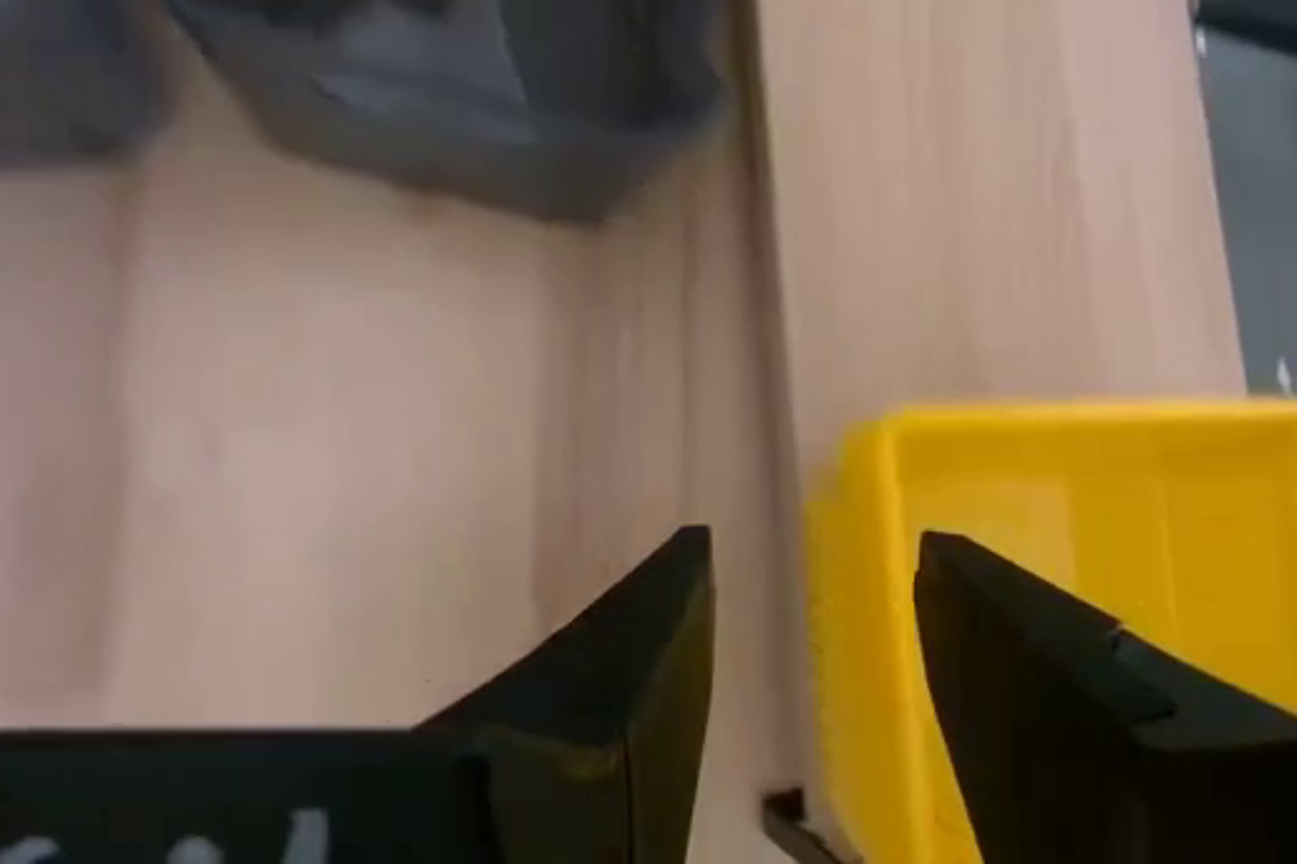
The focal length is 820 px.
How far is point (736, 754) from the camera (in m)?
0.27
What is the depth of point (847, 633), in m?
0.20
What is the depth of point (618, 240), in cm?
28.4
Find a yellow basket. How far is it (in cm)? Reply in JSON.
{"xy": [1182, 510], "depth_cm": 25.1}
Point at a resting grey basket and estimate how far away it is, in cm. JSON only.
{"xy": [482, 49], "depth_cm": 27.5}
